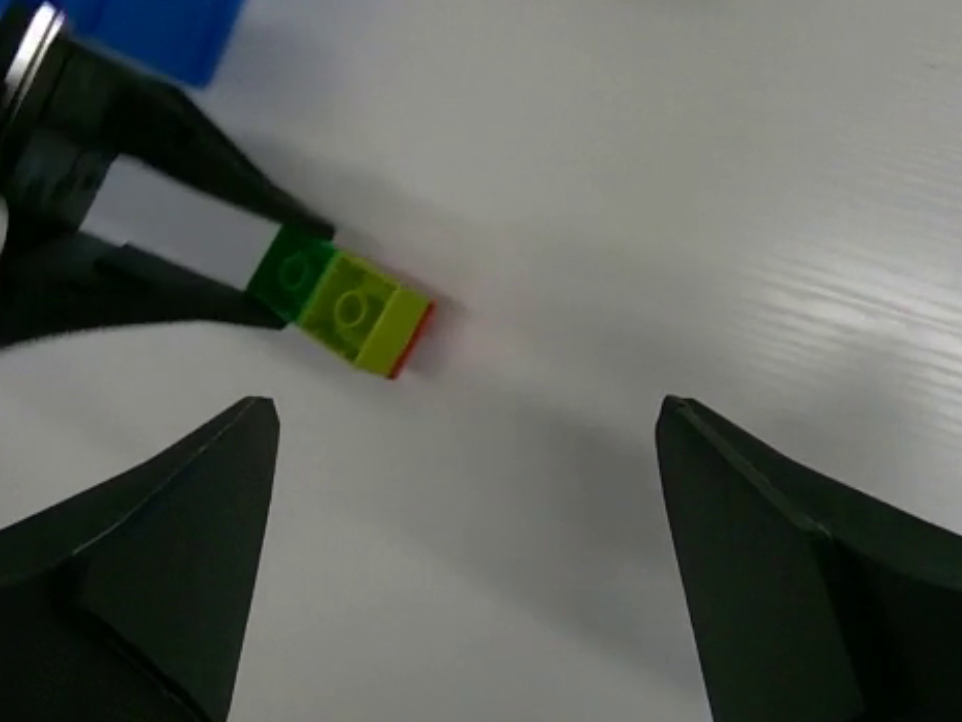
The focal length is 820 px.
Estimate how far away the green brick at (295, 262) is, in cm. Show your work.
Real size ≈ 3.0 cm
Edges: (270, 308), (310, 238)
Size in the image = √((310 - 270)² + (308 - 238)²) = 81 px
Distance = focal length · real size / size in the image = 820 · 3.0 / 81 = 30.4 cm
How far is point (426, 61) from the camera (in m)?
0.343
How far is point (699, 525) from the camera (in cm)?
12.4
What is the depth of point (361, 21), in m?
0.359
